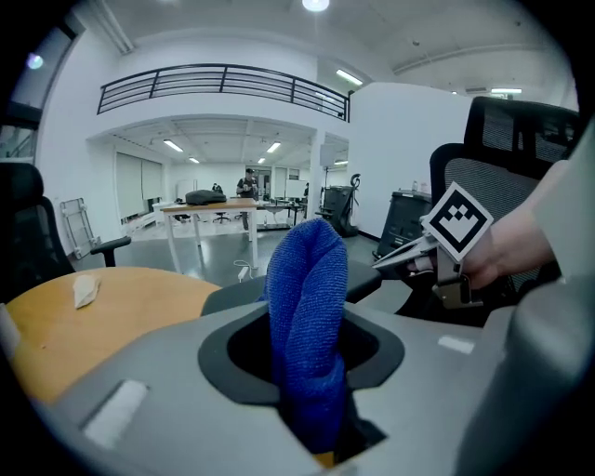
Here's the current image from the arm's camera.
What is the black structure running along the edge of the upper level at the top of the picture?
A metal railing.
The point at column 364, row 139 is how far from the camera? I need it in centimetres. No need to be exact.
271 cm
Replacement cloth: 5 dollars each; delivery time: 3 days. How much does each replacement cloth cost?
Each replacement cloth costs 5 dollars.
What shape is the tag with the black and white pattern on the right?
The tag is square, turned so it looks like a diamond.
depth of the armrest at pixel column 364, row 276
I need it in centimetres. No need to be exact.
19 cm
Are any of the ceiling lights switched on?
Yes, several are on.
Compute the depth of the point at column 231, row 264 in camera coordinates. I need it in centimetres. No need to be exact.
164 cm
